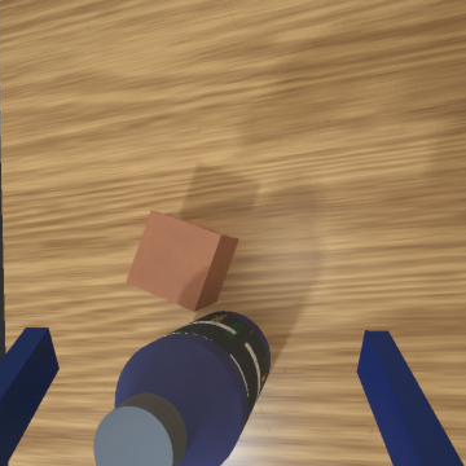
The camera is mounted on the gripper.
The sideways and vertical offset from the gripper's axis to the bottle at pixel <187, 395> is 9 millimeters left and 28 millimeters down.
To be in line with the block at pixel <181, 260>, the fingertips should slide 20 millimeters left.
Compared with the fingertips, pixel <84, 163> sits off to the side by 104 millimeters left.
Measured at the fingertips, my distance to pixel <269, 348> is 125 millimeters.
The axial distance from the jaws to the block at pixel <181, 260> is 87 millimeters.
